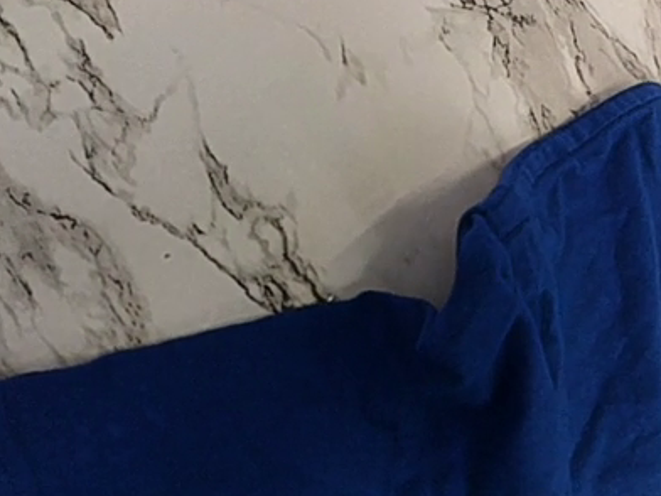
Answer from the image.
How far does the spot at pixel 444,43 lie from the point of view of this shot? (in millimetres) Approximately 171mm.
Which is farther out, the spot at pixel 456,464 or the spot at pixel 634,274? The spot at pixel 634,274 sits farther back.
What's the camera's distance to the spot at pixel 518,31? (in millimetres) 182mm.
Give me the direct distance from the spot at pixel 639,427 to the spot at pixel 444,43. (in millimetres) Roughly 144mm.
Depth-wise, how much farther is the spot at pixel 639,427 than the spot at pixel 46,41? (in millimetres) About 33mm further away.
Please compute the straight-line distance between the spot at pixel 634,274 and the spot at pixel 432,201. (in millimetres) 77mm
